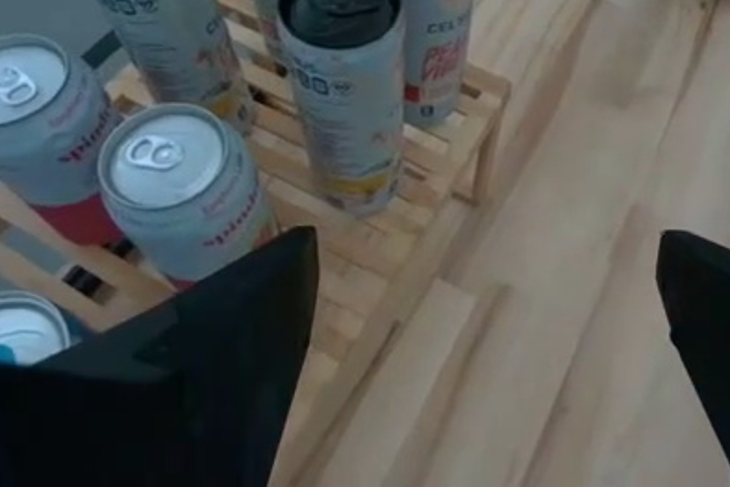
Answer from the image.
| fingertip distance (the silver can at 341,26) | 0.176 m |
